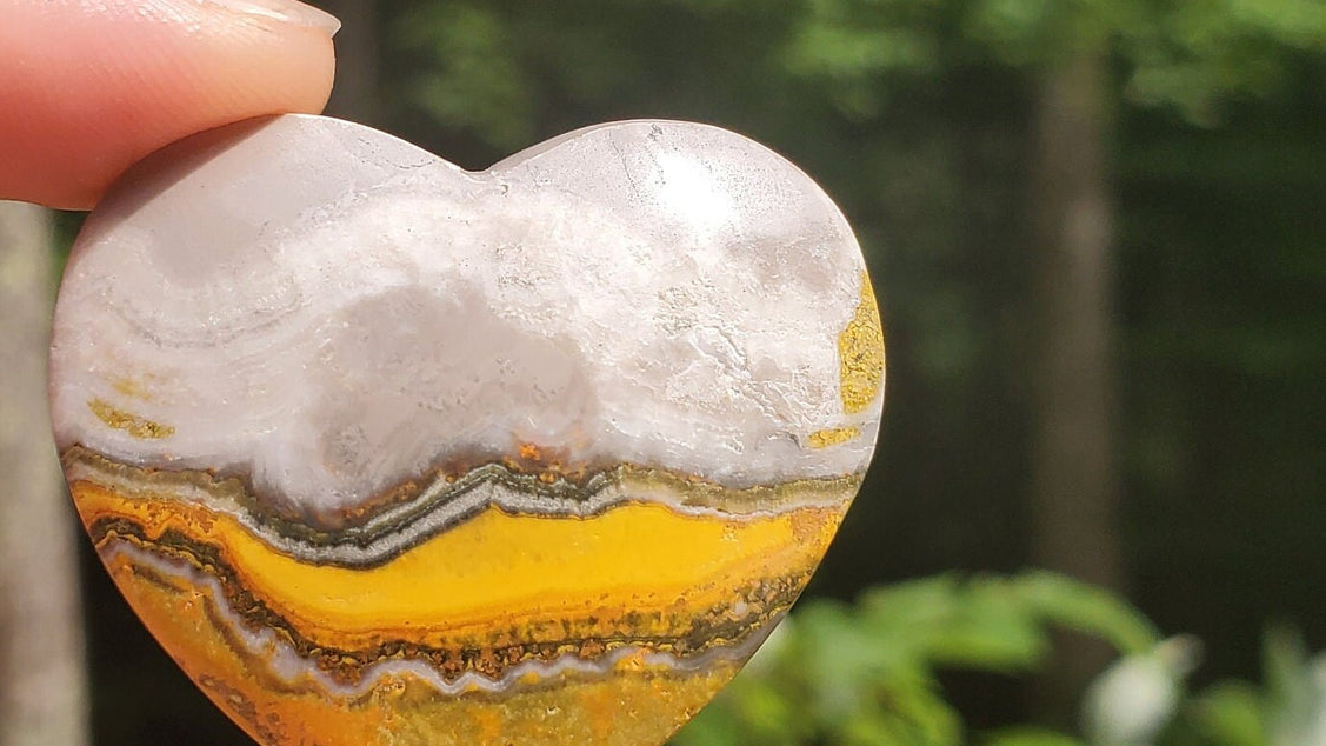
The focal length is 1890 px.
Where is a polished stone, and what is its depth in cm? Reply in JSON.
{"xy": [466, 443], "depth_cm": 9.7}
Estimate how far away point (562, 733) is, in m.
0.099
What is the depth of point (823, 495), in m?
0.102
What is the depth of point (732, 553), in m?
0.100
